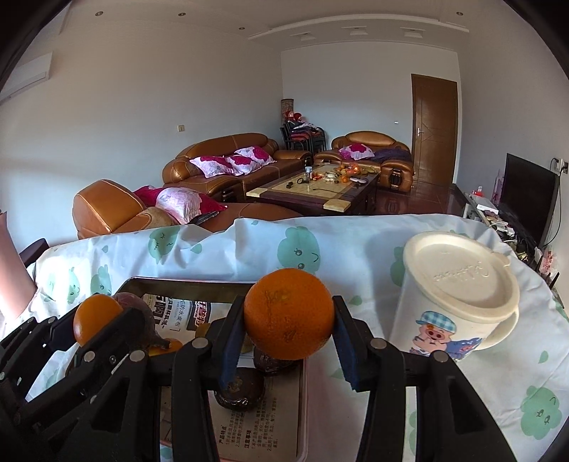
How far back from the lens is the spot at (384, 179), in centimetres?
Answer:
280.5 centimetres.
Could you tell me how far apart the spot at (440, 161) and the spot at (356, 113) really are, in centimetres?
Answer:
181.5 centimetres.
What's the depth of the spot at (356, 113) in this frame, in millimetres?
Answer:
3400 millimetres.
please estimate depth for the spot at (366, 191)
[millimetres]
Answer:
1724 millimetres.
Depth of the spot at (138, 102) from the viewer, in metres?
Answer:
1.655 metres.
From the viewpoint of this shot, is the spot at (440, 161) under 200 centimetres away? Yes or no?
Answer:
No.
